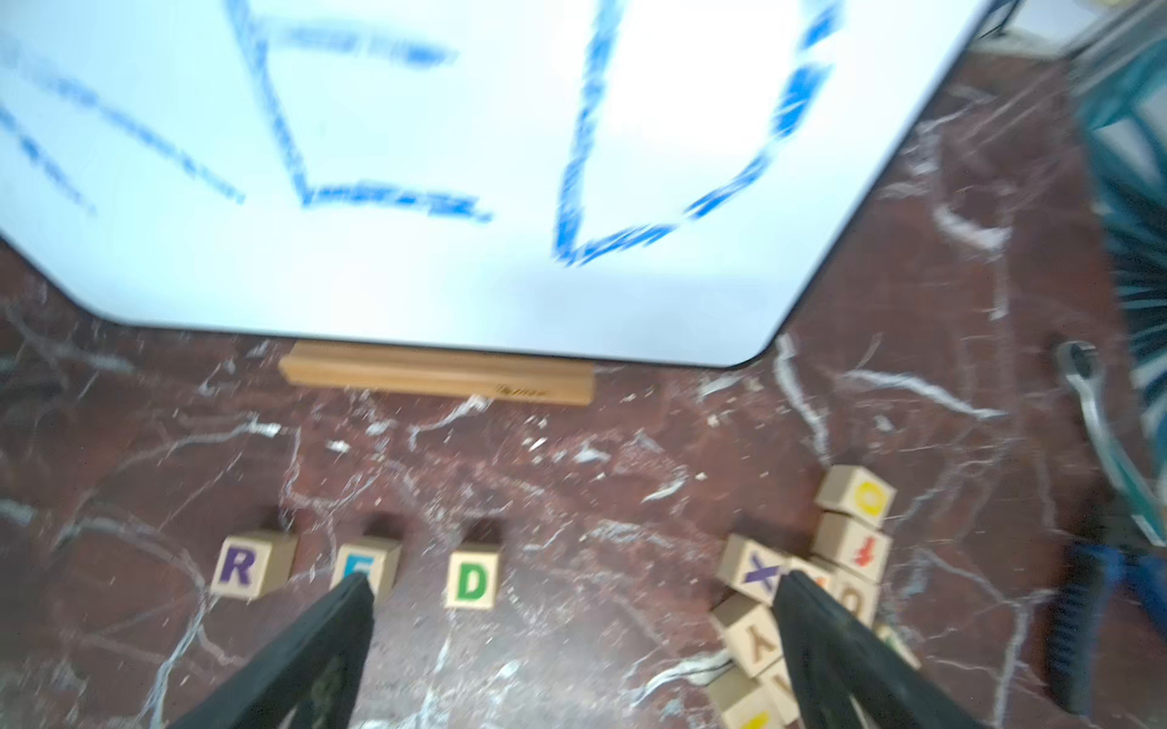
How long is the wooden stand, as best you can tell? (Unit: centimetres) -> 19.1 cm
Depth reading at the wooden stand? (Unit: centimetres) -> 24.9 cm
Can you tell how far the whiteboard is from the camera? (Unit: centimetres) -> 17.8 cm
